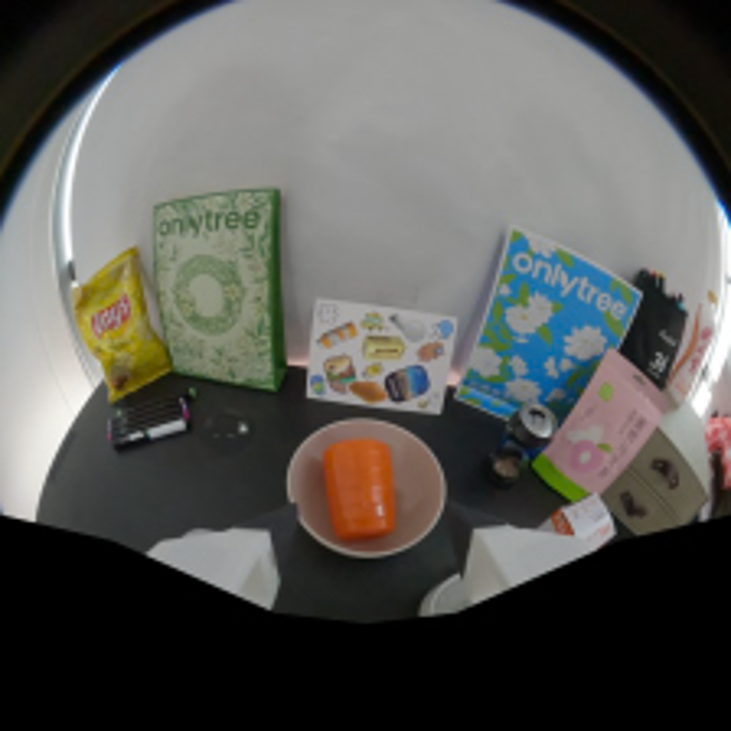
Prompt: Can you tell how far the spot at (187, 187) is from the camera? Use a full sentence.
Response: In camera coordinates, the spot at (187, 187) has a depth of 27.6 centimeters.

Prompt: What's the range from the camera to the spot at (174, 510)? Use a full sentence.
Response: The distance between the camera and the spot at (174, 510) comes out to 25.0 centimeters.

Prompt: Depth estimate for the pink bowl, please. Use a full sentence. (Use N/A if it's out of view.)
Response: The photo places the pink bowl at a depth of 28.9 centimeters.

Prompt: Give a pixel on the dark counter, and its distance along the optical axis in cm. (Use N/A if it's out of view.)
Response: (246, 465), 32.3 centimeters

